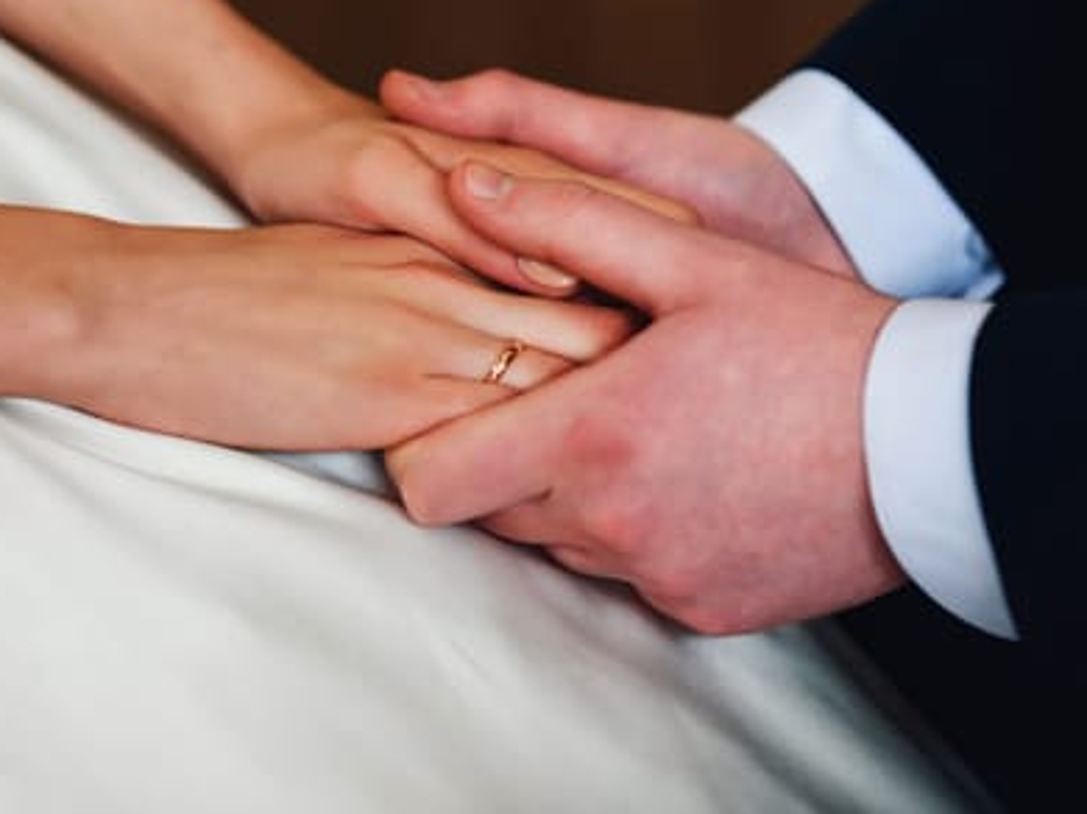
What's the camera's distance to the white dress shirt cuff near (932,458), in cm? Around 59.0 centimetres.
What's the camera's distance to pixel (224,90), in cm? Around 69.8 centimetres.
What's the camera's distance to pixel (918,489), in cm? Around 58.9 centimetres.
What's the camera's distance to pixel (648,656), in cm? Around 60.3 centimetres.
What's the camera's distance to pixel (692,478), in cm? Around 60.6 centimetres.
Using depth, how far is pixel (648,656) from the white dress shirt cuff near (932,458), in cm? Around 8.2 centimetres.
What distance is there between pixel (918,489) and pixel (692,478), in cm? Around 5.4 centimetres.
